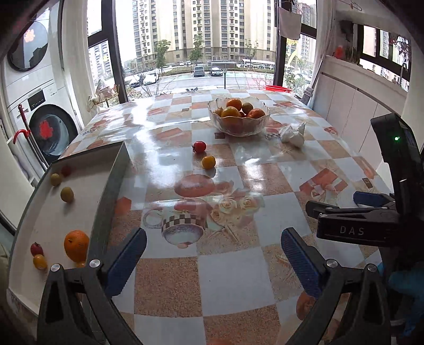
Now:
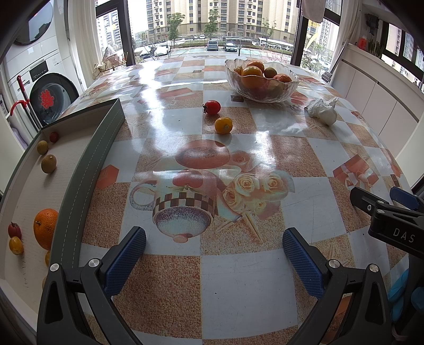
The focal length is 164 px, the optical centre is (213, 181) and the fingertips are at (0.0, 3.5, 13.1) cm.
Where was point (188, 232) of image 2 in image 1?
[187, 240]
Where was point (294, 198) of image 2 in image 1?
[264, 211]
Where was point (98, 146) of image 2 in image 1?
[113, 181]
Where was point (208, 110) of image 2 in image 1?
[196, 149]
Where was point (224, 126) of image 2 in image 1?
[209, 163]
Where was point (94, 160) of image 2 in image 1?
[111, 193]
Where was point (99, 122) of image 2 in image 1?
[110, 161]
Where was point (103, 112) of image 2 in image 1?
[112, 153]
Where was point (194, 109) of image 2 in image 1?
[185, 149]
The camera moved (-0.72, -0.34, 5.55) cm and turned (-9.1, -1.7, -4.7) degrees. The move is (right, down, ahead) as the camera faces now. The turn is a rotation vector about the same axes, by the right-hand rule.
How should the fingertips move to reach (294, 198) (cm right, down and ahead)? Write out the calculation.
Match in image 1: (264, 211)
Lens distortion: too large to triangulate
Depth by eye ≈ 13.0 cm
Right of the camera ≈ 7.1 cm
Down from the camera ≈ 1.5 cm
From the fingertips = (right, down, depth) − fingertips = (7.1, 1.5, 13.0) − (0.0, 3.5, 13.1) = (7.1, -2.0, -0.1) cm
Between the fingers? no
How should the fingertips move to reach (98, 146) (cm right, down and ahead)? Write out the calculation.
Match in image 1: (113, 181)
Lens distortion: too large to triangulate
Depth by eye ≈ 14.3 cm
Right of the camera ≈ -12.4 cm
Down from the camera ≈ -3.8 cm
From the fingertips = (right, down, depth) − fingertips = (-12.4, -3.8, 14.3) − (0.0, 3.5, 13.1) = (-12.4, -7.3, 1.2) cm
Between the fingers? no
